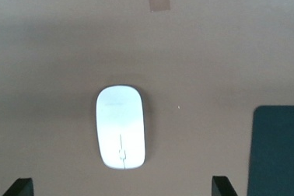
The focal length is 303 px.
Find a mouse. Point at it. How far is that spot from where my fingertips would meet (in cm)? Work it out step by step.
Where the fingertips would meet: at (124, 182), depth: about 16.4 cm
Mouse: at (120, 127), depth: about 37.5 cm
Ahead = object depth - fingertip depth = 37.5 - 16.4 = 21.1 cm
Right of the fingertips: about -1.8 cm
Down from the fingertips: about 1.1 cm
Total distance = sqrt(ahead^2 + right^2 + down^2) = sqrt(21.1^2 + (-1.8)^2 + 1.1^2) = 21.2 cm
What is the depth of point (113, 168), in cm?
40.6
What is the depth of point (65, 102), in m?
0.39
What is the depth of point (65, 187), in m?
0.42
